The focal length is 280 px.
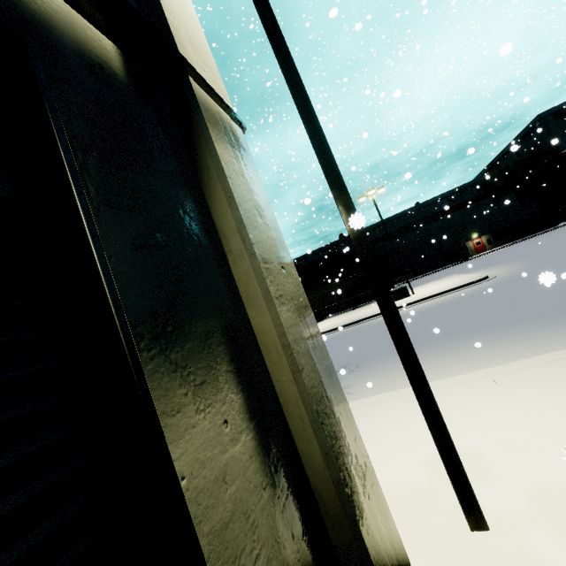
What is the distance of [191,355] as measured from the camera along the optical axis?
1399 mm

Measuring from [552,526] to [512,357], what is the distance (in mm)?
5295

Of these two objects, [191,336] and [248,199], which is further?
[248,199]

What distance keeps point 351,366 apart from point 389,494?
7.73m

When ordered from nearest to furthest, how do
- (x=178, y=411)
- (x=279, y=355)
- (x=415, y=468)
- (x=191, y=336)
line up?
(x=178, y=411) < (x=191, y=336) < (x=279, y=355) < (x=415, y=468)

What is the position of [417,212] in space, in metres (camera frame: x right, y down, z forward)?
(21.95, -11.44, 46.06)

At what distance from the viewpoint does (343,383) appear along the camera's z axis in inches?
386

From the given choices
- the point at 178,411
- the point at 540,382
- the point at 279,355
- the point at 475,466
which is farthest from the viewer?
the point at 540,382

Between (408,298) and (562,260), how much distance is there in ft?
31.3

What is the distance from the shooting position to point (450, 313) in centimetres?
1397

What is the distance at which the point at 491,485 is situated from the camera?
3.39 m

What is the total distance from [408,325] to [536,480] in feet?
39.8

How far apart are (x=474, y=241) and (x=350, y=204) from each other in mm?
49966

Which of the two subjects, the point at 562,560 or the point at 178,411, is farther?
the point at 562,560

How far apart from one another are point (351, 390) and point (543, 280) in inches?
246

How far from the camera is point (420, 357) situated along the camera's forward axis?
9445mm

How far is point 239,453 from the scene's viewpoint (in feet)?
4.74

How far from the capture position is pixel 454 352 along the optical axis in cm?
878

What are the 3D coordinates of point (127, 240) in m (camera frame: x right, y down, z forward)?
(-0.72, -0.19, 1.31)

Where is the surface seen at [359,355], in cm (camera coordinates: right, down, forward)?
(344, 324, 1273)

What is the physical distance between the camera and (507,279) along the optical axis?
55.5ft

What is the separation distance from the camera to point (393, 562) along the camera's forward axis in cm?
228

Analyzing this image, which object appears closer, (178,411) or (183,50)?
(178,411)
